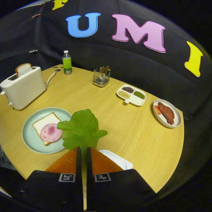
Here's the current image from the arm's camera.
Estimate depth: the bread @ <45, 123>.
Approximately 0.284 meters

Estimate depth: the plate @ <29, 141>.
Approximately 0.229 meters

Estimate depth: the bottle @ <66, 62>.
Approximately 0.573 meters

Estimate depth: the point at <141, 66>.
Approximately 0.556 meters

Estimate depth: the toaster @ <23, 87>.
Approximately 0.306 meters

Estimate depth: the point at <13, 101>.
Approximately 0.285 meters

